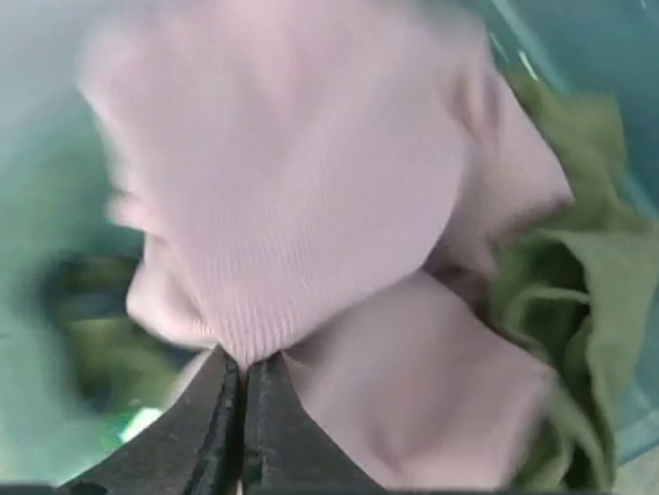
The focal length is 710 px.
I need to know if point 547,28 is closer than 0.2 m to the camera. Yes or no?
no
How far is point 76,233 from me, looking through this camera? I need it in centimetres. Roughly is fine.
41 cm
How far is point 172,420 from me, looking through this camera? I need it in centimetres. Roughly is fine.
10 cm
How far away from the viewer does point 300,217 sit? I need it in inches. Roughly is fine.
6 in
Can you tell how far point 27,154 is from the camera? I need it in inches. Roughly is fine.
16 in
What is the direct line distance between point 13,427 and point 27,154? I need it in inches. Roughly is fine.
6 in
